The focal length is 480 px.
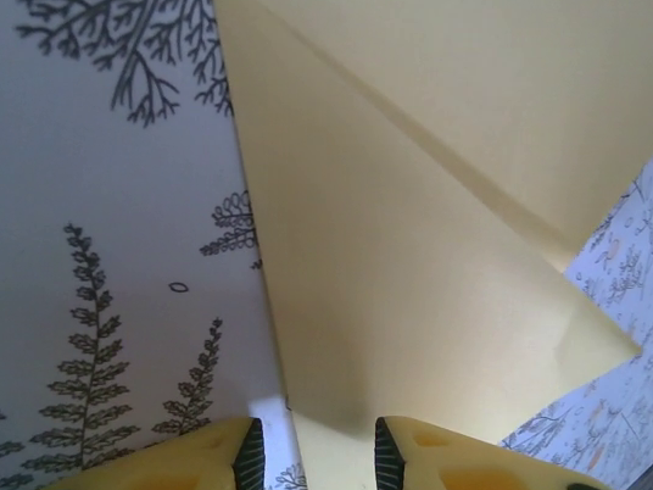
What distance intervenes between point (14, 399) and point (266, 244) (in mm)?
43

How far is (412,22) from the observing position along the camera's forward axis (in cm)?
8.5

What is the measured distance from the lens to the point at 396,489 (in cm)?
7.3

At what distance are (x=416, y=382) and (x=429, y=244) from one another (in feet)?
0.12

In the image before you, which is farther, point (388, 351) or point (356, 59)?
point (388, 351)

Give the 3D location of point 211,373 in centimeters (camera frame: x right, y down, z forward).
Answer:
(-2.0, 2.3, 8.2)

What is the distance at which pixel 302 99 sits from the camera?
0.07m

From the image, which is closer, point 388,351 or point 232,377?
point 232,377

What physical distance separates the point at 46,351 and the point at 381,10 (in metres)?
0.07

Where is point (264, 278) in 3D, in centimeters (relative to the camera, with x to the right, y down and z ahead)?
(-1.1, 0.6, 8.3)

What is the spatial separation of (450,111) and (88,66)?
0.225 ft

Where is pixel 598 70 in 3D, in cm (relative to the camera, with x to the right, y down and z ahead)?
(7.7, -4.9, 13.7)

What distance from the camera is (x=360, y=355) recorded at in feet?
0.34

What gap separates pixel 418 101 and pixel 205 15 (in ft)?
0.15

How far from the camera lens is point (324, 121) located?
7.9cm

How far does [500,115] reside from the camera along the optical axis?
11.0cm

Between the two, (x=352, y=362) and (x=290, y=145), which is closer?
(x=290, y=145)

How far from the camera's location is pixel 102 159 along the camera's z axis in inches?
2.35

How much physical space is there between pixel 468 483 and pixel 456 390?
0.219ft

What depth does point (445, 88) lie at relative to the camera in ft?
0.31

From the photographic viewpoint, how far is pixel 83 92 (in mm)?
56
